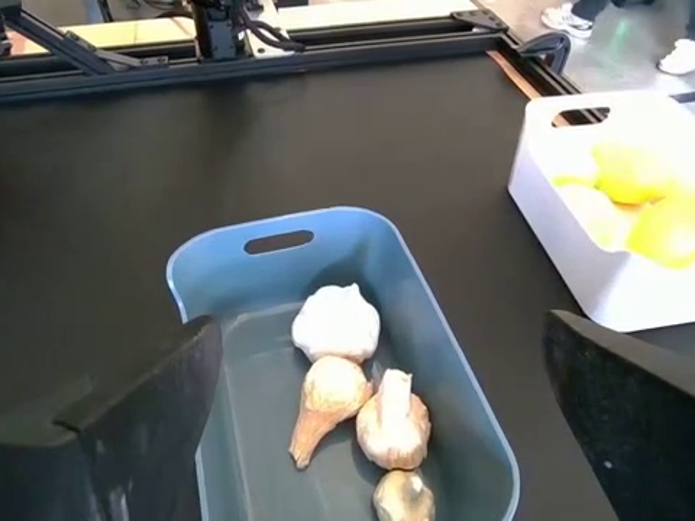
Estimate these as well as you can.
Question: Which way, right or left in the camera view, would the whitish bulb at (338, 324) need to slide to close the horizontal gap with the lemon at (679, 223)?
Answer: right

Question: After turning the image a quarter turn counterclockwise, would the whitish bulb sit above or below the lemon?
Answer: below

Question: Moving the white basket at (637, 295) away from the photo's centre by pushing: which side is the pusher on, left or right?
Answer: left

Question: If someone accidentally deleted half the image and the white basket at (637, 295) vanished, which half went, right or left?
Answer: right

